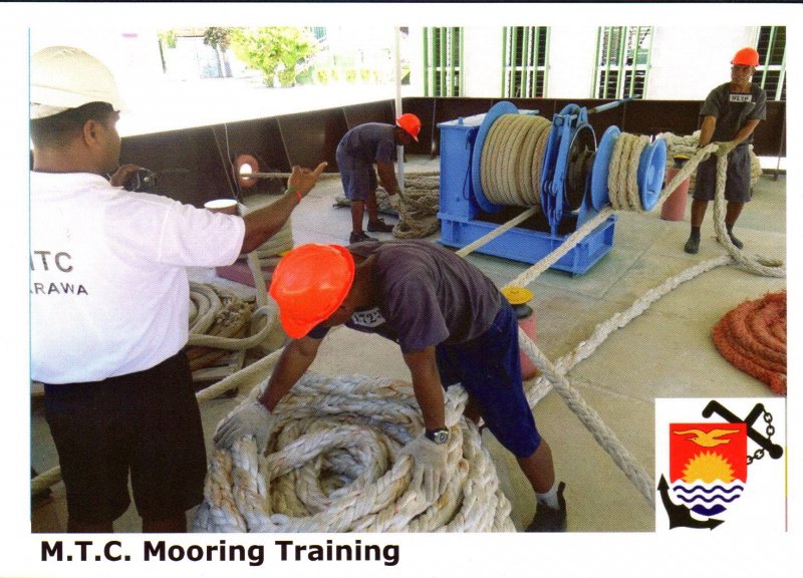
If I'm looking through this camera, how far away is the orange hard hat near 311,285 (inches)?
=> roughly 82.5 in
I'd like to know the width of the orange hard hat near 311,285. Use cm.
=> roughly 21.3 cm
